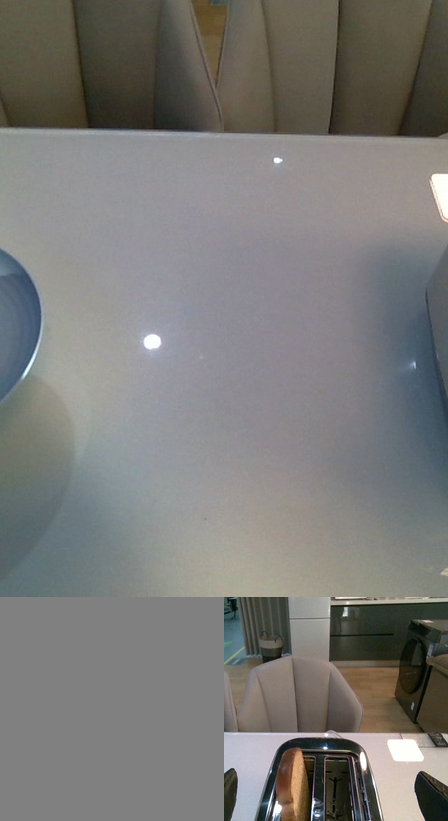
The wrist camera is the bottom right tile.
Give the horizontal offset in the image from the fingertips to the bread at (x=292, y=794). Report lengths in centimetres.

Left 2.5 centimetres

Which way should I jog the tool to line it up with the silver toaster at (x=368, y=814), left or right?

Right

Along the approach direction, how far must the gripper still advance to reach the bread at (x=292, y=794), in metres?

0.098 metres

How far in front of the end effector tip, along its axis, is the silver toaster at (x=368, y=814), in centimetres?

9.2 centimetres

